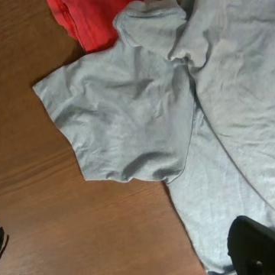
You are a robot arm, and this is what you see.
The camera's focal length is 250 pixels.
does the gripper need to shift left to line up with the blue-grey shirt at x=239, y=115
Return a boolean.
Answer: False
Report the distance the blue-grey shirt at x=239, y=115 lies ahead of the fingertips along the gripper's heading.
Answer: 207 millimeters.
